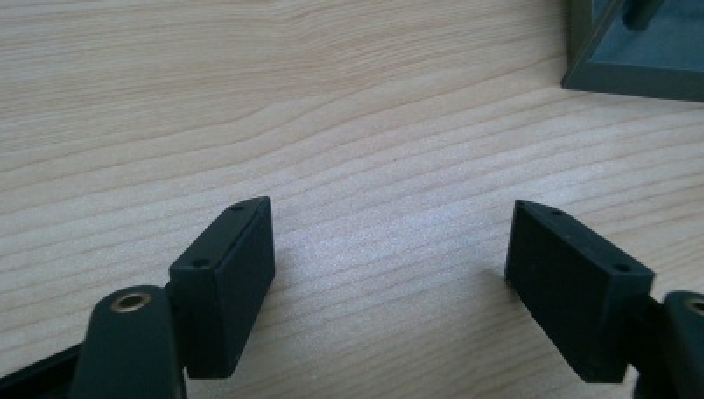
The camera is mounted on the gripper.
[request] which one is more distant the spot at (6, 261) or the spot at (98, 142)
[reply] the spot at (98, 142)
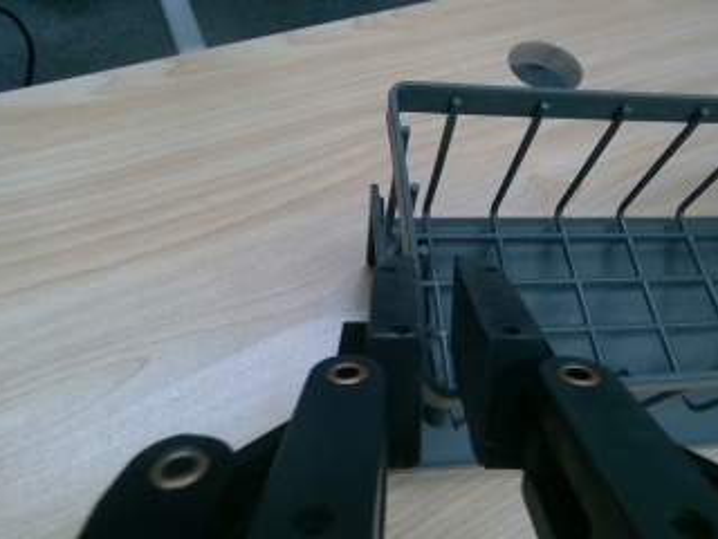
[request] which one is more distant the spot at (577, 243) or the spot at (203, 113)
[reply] the spot at (203, 113)
